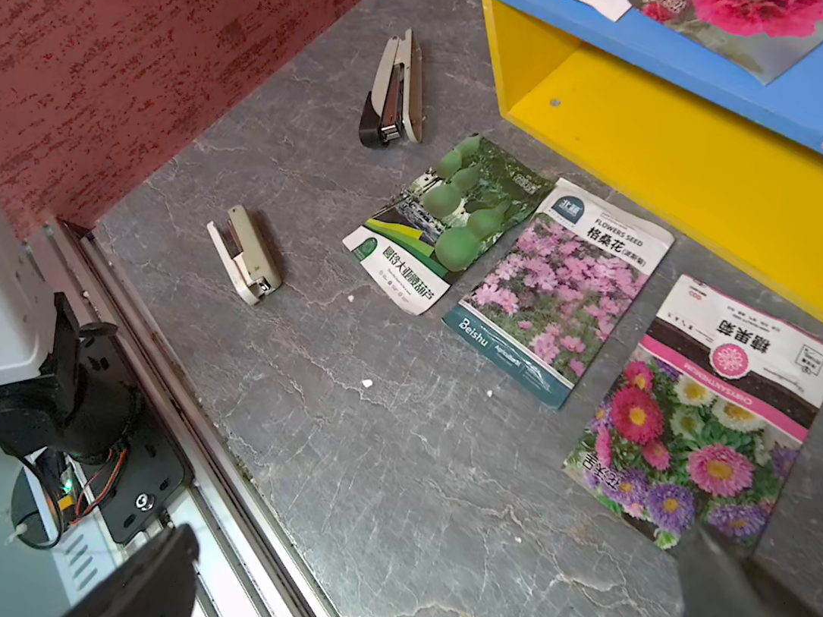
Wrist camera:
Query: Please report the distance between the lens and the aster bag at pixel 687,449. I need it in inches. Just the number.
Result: 13
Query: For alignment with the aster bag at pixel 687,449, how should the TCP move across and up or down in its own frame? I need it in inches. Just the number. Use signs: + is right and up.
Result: [7, -7]
